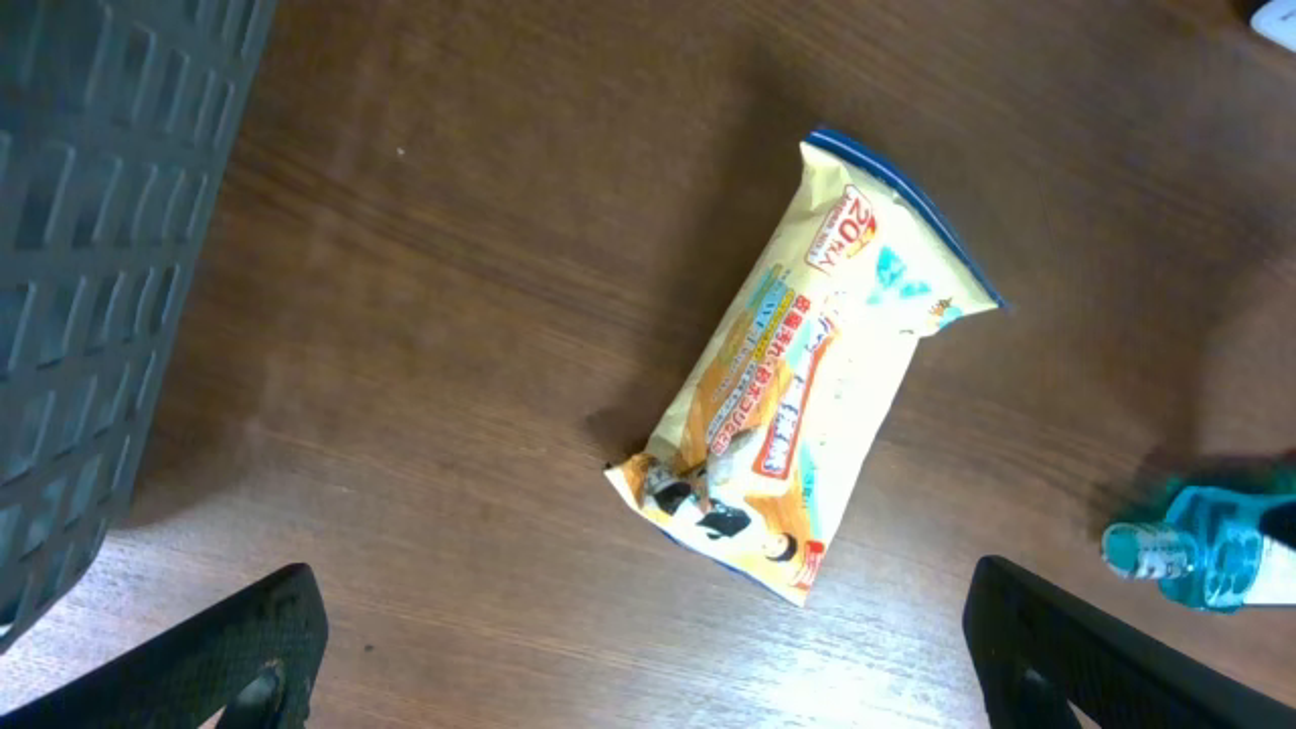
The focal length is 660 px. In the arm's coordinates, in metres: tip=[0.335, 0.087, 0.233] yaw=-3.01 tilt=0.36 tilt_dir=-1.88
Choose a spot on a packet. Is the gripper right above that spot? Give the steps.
Packet: at (740, 476)
Going straight down, the gripper lands at: (574, 368)
Error right in the picture ~ 0.071 m
Error up in the picture ~ -0.042 m
Picture right, in the arm's axes = (cos(yaw), sin(yaw)) = (cos(-3.01), sin(-3.01)) = (-0.991, -0.131)
Picture up, in the arm's axes = (-sin(yaw), cos(yaw)) = (0.131, -0.991)
Move = error right * picture right + error up * picture up = 0.071 * (-0.991, -0.131) + (-0.042) * (0.131, -0.991) = (-0.076, 0.032) m
Target = tip + move = (0.335, 0.087) + (-0.076, 0.032) = (0.259, 0.119) m
Length of the move = sqrt((-0.076)**2 + 0.032**2) = 0.082 m
Lined up (within 0.02 m)? 0.082 >= 0.02, so no
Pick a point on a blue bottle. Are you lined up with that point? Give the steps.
Blue bottle: at (1218, 565)
Going straight down, the gripper lands at: (574, 368)
Error right in the picture ~ 0.362 m
Error up in the picture ~ -0.114 m
Picture right, in the arm's axes = (cos(yaw), sin(yaw)) = (cos(-3.01), sin(-3.01)) = (-0.991, -0.131)
Picture up, in the arm's axes = (-sin(yaw), cos(yaw)) = (0.131, -0.991)
Move = error right * picture right + error up * picture up = 0.362 * (-0.991, -0.131) + (-0.114) * (0.131, -0.991) = (-0.374, 0.066) m
Target = tip + move = (0.335, 0.087) + (-0.374, 0.066) = (-0.039, 0.153) m
Length of the move = sqrt((-0.374)**2 + 0.066**2) = 0.380 m
Lined up (within 0.02 m)? 0.380 >= 0.02, so no
